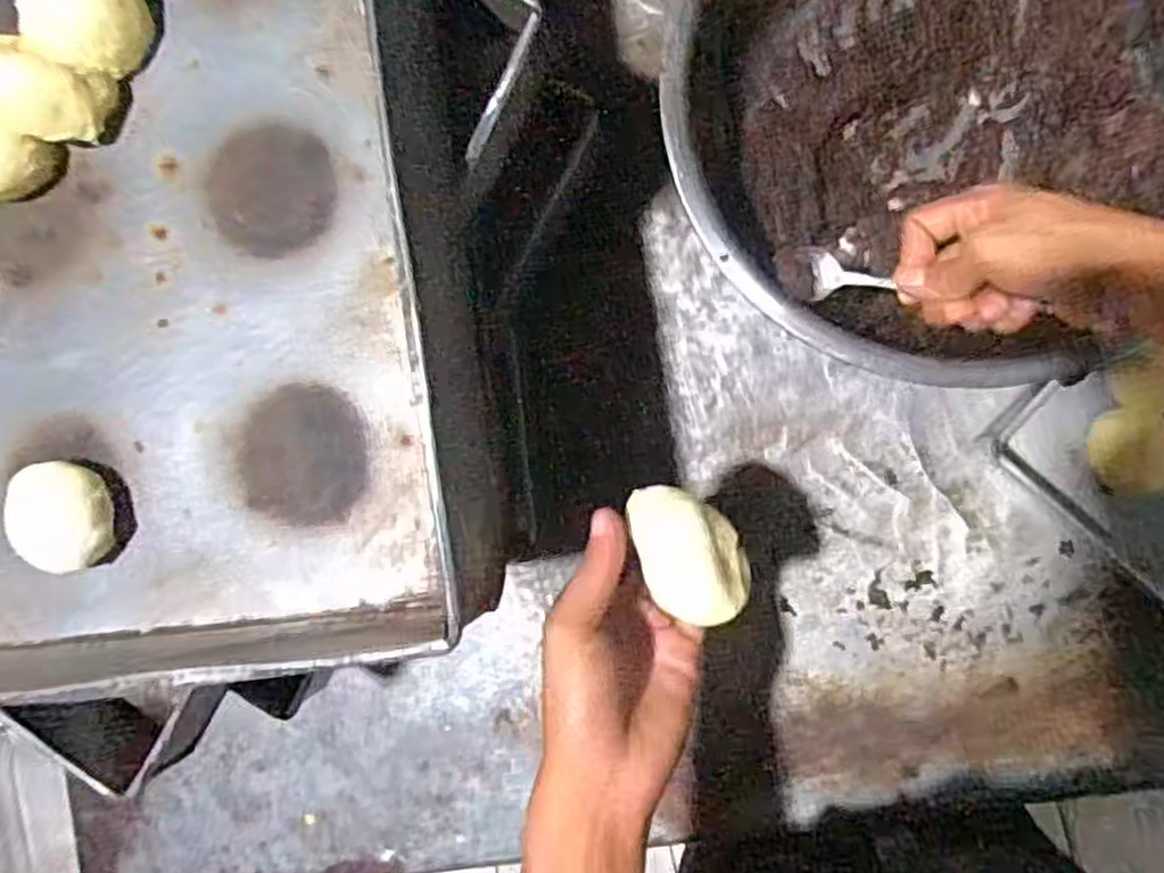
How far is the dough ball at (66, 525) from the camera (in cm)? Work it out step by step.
Edges: (1, 515), (116, 515)
True span ≈ 5.6 cm
Apparent span = 116 − 1 = 115 px
Focal length ≈ 820 px
Depth = focal length × true span ÷ apparent span = 820 × 5.6 ÷ 115 = 39.9 cm
